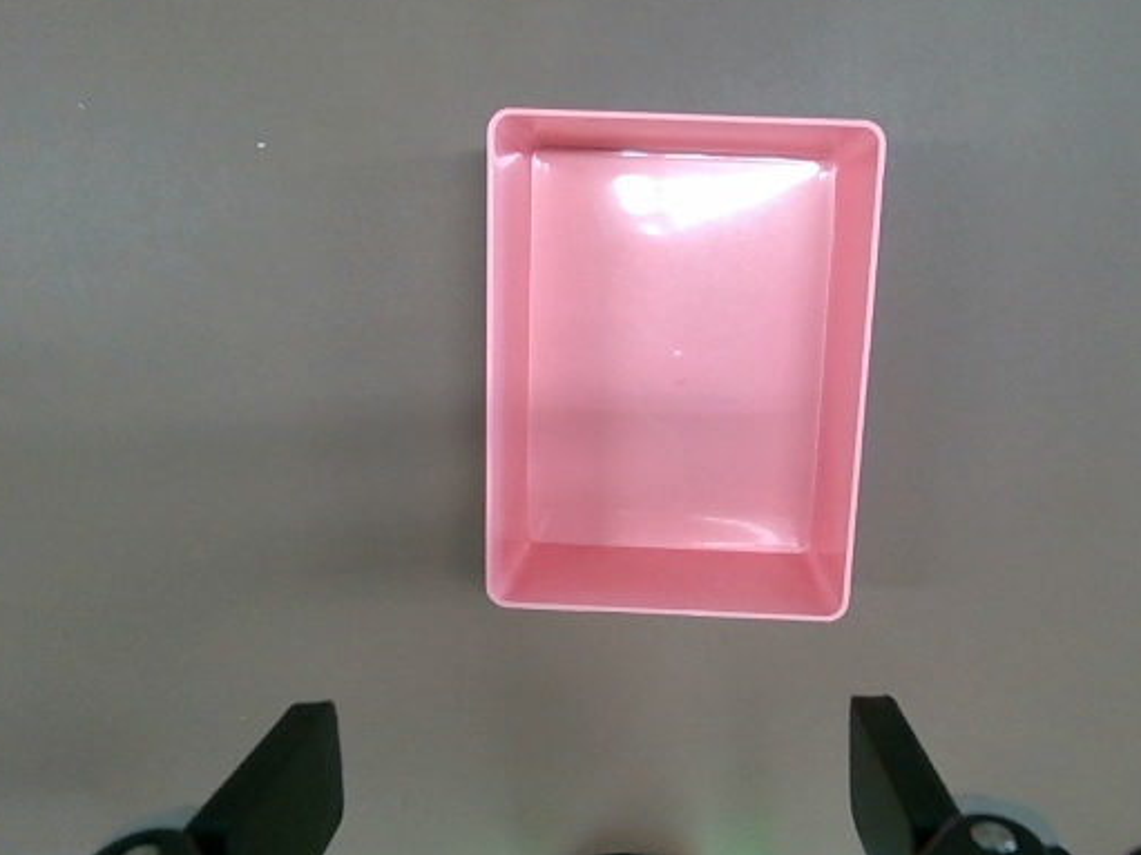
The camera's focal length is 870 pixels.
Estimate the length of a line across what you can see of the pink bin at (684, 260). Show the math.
Actual size ~ 24.4 cm
Edges: (488, 357), (865, 371)
Size in the image = sqrt((865 - 488)**2 + (371 - 357)**2) = 377 px
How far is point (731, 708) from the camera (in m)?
0.691
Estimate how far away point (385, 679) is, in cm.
69.5
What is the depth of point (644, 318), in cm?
63.9
